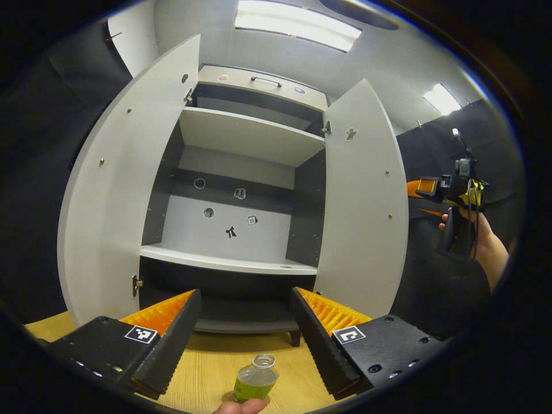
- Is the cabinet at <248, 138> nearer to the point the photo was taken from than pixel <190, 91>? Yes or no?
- No.
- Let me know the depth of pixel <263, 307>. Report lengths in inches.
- 21.7 in.
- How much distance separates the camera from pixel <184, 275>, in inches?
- 21.9 in.
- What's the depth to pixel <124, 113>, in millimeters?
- 158 mm.
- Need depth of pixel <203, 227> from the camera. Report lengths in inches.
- 24.6 in.
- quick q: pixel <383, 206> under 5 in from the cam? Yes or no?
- No.
